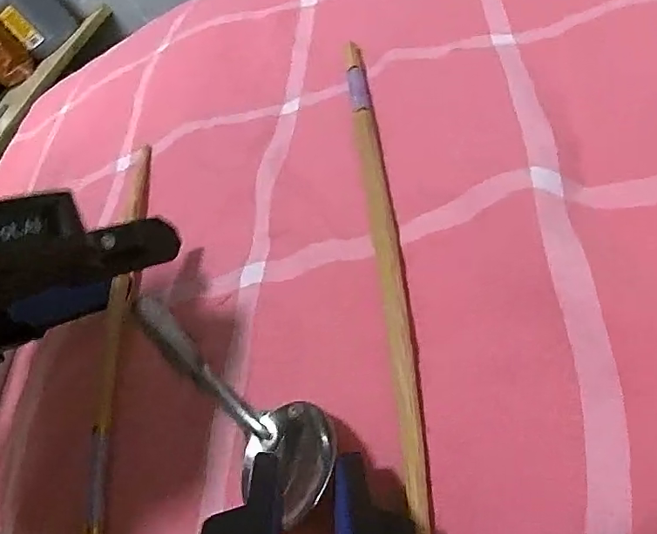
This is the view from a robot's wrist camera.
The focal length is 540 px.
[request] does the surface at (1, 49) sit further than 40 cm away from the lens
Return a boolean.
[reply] true
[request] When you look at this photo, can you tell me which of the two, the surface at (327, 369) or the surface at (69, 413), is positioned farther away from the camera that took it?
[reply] the surface at (69, 413)
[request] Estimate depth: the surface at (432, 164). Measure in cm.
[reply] 17.0 cm
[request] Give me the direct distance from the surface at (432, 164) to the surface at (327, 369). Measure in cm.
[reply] 7.5 cm
